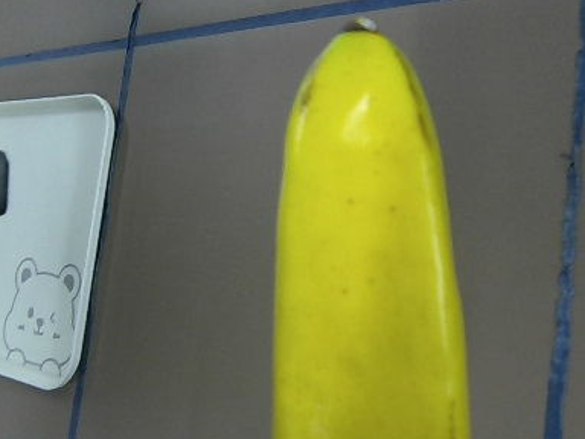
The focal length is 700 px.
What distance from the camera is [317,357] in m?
0.133

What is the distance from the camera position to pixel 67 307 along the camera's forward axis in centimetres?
63.9

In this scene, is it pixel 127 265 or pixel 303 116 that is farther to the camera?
pixel 127 265

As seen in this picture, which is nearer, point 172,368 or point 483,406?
point 483,406

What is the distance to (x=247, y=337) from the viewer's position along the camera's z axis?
51.3 centimetres

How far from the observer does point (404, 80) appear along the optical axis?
149mm

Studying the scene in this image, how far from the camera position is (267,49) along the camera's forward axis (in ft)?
1.775

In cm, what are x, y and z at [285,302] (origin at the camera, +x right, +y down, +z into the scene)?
(-0.1, 1.6, 14.0)

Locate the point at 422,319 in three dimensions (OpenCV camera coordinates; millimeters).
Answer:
(24, 19, 131)

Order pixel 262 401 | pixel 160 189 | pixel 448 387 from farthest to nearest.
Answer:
pixel 160 189, pixel 262 401, pixel 448 387

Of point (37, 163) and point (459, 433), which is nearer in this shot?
point (459, 433)

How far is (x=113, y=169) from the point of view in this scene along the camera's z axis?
631mm

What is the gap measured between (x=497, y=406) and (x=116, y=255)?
35.1 centimetres

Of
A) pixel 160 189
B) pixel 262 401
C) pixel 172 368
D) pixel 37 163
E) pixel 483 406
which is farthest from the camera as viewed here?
pixel 37 163

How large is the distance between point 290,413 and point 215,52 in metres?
0.475

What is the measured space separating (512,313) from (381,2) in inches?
9.02

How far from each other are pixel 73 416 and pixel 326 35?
386mm

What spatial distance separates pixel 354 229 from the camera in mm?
134

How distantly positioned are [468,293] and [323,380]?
0.301 m

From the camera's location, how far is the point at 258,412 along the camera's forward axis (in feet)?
1.632

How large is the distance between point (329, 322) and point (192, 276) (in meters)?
0.430

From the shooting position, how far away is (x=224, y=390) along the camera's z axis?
1.701ft

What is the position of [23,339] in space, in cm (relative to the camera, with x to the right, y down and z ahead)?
(-25.3, 11.3, 67.2)
